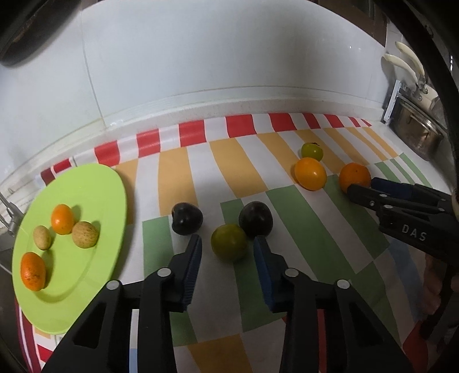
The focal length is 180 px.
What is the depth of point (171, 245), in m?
0.140
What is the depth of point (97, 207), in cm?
15.4
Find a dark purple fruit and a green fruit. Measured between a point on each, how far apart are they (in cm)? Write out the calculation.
Dark purple fruit: at (187, 217), depth ≈ 13.5 cm
Green fruit: at (228, 240), depth ≈ 11.9 cm
Gap in the image plane ≈ 3.5 cm
Depth gap = 13.5 - 11.9 = 1.6 cm
Distance = √(gap in the image plane² + depth gap²) = √(3.5² + 1.6²) = 3.8 cm
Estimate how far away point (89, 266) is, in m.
0.112
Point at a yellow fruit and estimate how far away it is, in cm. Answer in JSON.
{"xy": [85, 235], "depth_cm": 11.6}
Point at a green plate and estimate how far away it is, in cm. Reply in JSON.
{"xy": [93, 189], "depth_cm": 16.7}
